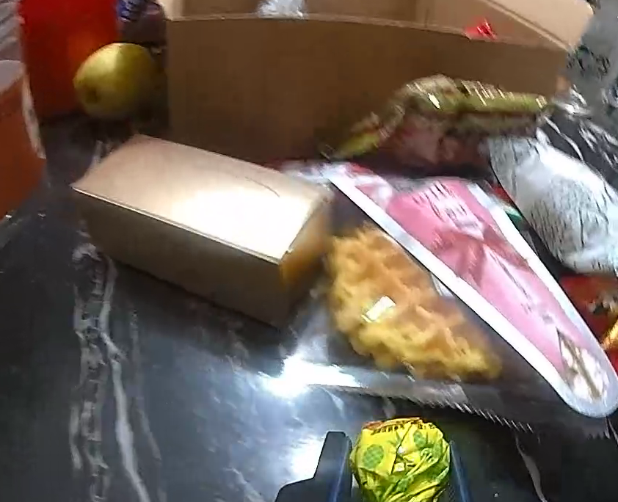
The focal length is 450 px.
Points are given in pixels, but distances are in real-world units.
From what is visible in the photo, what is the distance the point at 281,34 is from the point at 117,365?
0.156 metres

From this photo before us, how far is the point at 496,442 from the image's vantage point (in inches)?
5.47

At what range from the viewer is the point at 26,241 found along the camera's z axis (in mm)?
201

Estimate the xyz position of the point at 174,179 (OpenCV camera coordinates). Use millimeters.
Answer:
(-54, -29, 173)

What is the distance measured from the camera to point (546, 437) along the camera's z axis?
140 millimetres

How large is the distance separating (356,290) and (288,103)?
117 mm

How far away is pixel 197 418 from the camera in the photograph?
0.142 meters

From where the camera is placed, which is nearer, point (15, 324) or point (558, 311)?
point (558, 311)

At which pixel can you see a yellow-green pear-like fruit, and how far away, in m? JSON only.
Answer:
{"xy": [114, 80], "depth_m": 0.254}

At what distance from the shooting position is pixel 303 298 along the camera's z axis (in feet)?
0.587

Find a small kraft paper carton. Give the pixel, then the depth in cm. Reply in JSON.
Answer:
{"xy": [199, 223], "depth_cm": 15.5}

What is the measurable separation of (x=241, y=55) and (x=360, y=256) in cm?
11.4

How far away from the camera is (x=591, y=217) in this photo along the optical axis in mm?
171

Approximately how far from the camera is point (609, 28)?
1.791 meters

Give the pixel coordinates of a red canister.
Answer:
(67,3)

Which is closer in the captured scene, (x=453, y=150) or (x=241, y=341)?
(x=241, y=341)

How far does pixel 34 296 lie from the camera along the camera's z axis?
0.177m

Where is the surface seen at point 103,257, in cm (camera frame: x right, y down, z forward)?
(-9.6, -0.1, 19.5)

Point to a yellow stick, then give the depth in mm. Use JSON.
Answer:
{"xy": [401, 465], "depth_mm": 96}

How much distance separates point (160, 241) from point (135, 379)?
52 millimetres

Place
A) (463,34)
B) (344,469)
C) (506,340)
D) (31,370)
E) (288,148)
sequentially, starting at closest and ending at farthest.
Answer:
(344,469) < (506,340) < (31,370) < (463,34) < (288,148)
